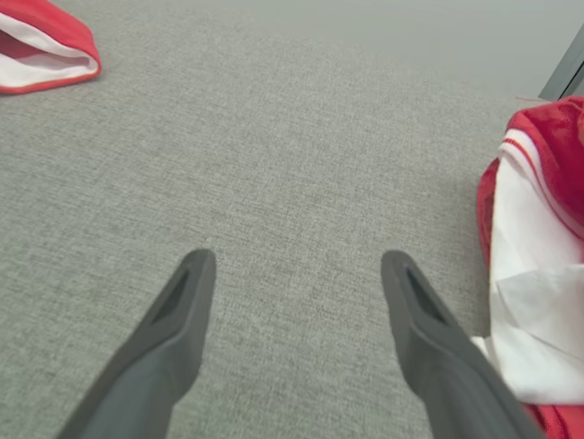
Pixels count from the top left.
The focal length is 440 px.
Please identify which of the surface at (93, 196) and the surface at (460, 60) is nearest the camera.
the surface at (93, 196)
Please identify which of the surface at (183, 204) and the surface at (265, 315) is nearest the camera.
the surface at (265, 315)
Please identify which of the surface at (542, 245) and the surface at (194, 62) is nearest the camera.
the surface at (542, 245)
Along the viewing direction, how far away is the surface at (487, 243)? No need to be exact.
roughly 195 millimetres
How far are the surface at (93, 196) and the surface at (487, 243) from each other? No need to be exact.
roughly 171 millimetres
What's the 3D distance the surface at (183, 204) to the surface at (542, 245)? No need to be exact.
roughly 146 millimetres
